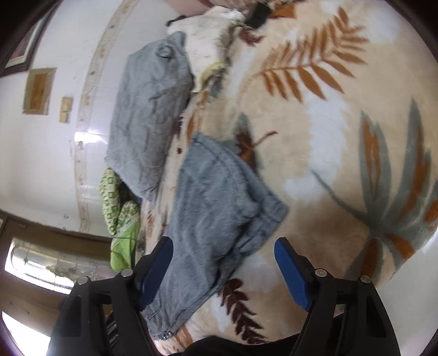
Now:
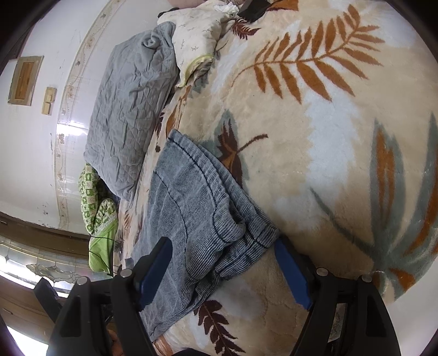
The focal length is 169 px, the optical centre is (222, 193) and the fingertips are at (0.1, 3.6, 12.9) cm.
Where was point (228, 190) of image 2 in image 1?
[247, 178]
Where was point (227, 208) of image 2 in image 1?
[246, 191]
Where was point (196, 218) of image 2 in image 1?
[220, 205]
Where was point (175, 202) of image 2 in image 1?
[201, 194]
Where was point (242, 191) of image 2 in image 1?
[257, 178]
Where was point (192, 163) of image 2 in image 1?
[214, 159]
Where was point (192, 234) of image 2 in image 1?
[216, 216]
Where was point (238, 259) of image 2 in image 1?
[256, 235]
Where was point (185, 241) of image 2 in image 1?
[210, 223]
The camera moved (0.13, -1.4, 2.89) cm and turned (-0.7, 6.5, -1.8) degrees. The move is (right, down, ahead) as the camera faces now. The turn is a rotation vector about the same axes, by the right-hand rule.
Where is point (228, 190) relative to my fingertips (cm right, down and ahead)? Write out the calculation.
Same point in image 1: (247, 178)
Lens distortion: small
Without the rotation = (247, 178) rotated by (0.7, -6.5, 1.8) degrees = (228, 177)
Disparity in y = 177 - 190 = -13 px
Pixels from centre = 177 - 193 = -16 px
Depth = (focal length × move down - pixels from centre × move ahead) / disparity = (169 × (-1.4) - (-16) × 2.89) / (-13) = (-236.6 - (-46.24)) / (-13) = -190.36 / (-13) = 14.6 cm
Right of the camera = (x - centre x) × depth / focal length = (228 - 222) × 14.6 / 169 = 0.5 cm
Down from the camera = (y - centre y) × depth / focal length = (190 - 193) × 14.6 / 169 = -0.3 cm
Offset = (right, down, depth) - fingertips = (0.5, -0.3, 14.6) - (0.1, 3.6, 12.9) = (0.4, -3.9, 1.7) cm
Is that point where the fingertips would close? no
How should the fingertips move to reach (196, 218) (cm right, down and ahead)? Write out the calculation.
Same point in image 1: (220, 205)
Lens distortion: too large to triangulate
Depth ≈ 16.1 cm
Right of the camera = (x - centre x) × depth / focal length = (196 - 222) × 16.1 / 169 = -2.5 cm
Down from the camera = (y - centre y) × depth / focal length = (218 - 193) × 16.1 / 169 = 2.4 cm
Offset = (right, down, depth) - fingertips = (-2.5, 2.4, 16.1) - (0.1, 3.6, 12.9) = (-2.6, -1.2, 3.2) cm
Is that point where the fingertips would close? no
